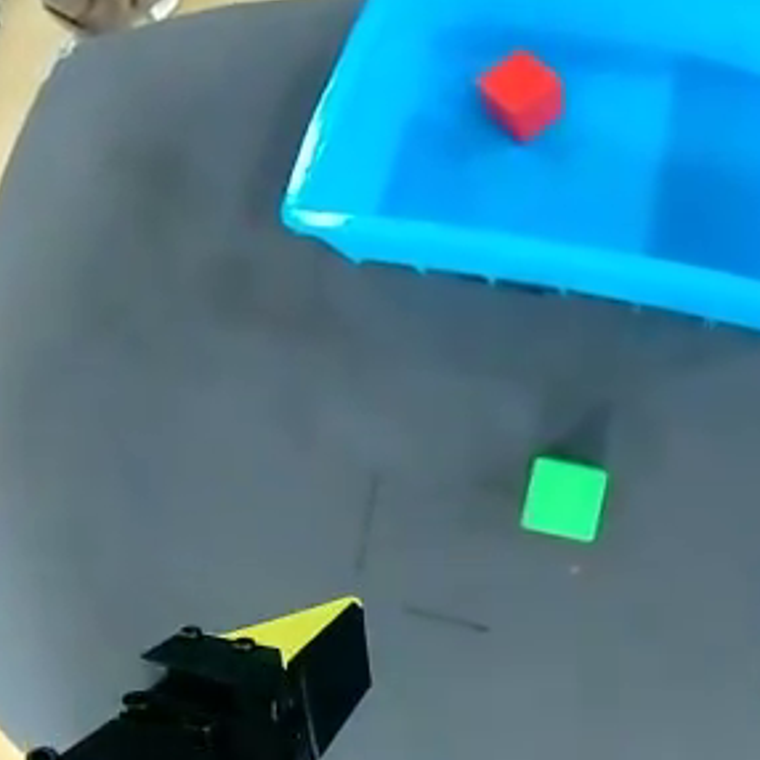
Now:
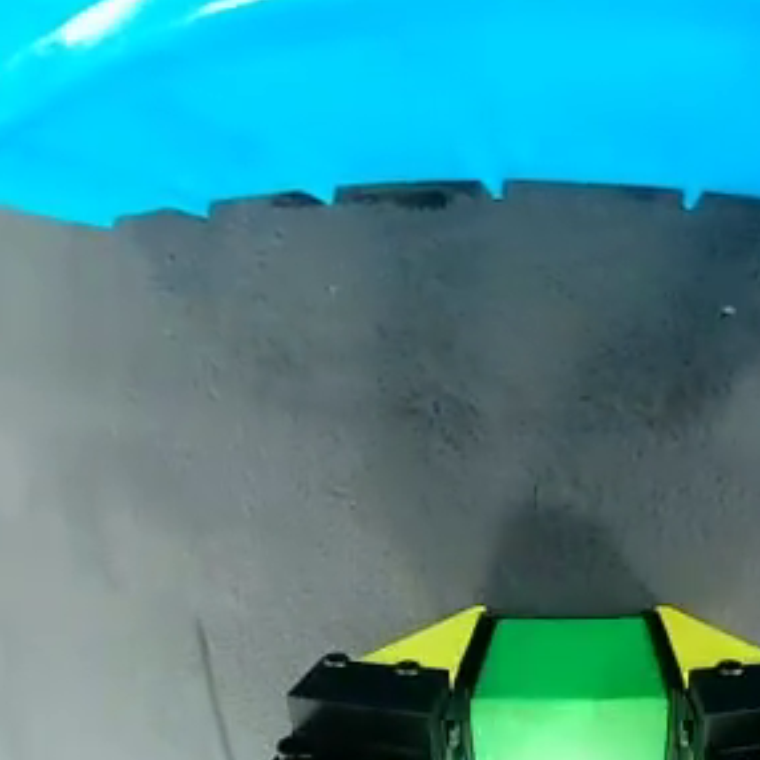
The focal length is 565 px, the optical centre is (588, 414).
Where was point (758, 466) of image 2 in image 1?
[652, 415]
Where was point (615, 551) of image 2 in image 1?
[590, 443]
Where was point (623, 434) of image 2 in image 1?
[599, 395]
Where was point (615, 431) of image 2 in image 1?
[596, 394]
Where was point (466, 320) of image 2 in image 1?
[542, 343]
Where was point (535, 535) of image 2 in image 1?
[558, 433]
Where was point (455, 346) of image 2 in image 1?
[537, 352]
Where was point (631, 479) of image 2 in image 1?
[600, 414]
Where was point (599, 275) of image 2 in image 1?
[597, 332]
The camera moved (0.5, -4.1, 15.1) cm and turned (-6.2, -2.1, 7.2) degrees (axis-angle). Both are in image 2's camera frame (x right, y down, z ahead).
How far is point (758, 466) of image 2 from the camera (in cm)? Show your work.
Match in image 1: (652, 415)
Lens distortion: small
With the camera's turn undone = (652, 415) rotated by (6.2, 2.1, -7.2) degrees = (669, 344)
Shift in y = 344 - 466 = -122 px
Pixels from centre = 344 - 414 = -70 px
Depth = (focal length * move down - pixels from centre * move ahead) / shift = (565 * (-4.1) - (-70) * 15.1) / (-122) = (-2316.5 - (-1057)) / (-122) = -1259.5 / (-122) = 10.3 cm
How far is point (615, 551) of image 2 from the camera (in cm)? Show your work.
Match in image 1: (590, 443)
Lens distortion: small
With the camera's turn undone = (590, 443) rotated by (6.2, 2.1, -7.2) degrees = (610, 380)
Shift in y = 380 - 551 = -171 px
Pixels from centre = 380 - 414 = -34 px
Depth = (focal length * move down - pixels from centre * move ahead) / shift = (565 * (-4.1) - (-34) * 15.1) / (-171) = (-2316.5 - (-513.4)) / (-171) = -1803.1 / (-171) = 10.5 cm
